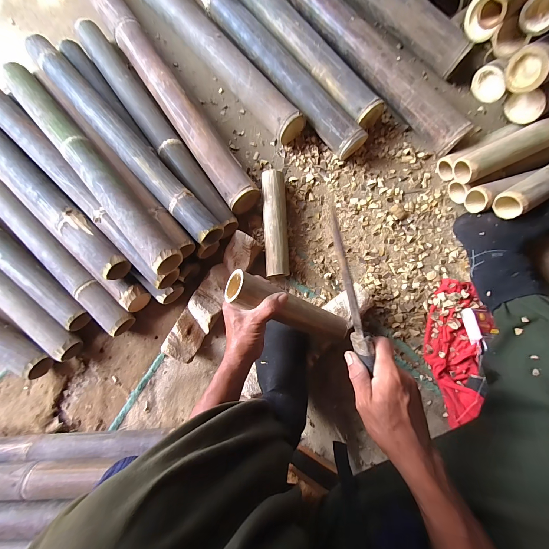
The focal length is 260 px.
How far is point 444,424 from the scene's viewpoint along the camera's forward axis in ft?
1.713

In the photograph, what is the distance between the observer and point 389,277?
584 millimetres

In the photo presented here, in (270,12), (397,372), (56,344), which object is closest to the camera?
(397,372)

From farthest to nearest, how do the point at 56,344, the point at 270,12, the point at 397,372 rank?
the point at 270,12 > the point at 56,344 > the point at 397,372

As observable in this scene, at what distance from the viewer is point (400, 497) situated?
1.117 feet

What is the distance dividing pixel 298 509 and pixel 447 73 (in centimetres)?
85.0

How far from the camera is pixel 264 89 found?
581 millimetres

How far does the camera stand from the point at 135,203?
0.498 metres

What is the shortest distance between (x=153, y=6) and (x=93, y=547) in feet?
3.341

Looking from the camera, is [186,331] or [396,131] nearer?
[186,331]

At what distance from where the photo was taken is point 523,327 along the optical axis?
41.2 centimetres

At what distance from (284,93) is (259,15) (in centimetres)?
21.4

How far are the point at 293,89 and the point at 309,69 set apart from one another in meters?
0.071

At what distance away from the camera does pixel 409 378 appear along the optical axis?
0.325m

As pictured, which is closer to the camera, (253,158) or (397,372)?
(397,372)

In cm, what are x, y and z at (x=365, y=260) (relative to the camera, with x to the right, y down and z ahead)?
(20.9, -3.2, 59.4)

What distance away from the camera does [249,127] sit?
65.7 cm

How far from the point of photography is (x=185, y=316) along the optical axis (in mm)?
572

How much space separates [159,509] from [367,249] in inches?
22.31

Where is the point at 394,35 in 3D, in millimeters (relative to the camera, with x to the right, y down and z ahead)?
(289, -574, 624)

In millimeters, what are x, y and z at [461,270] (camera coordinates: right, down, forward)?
(412, -8, 573)

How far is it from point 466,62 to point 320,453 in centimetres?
98.5

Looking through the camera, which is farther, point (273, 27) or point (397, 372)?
point (273, 27)
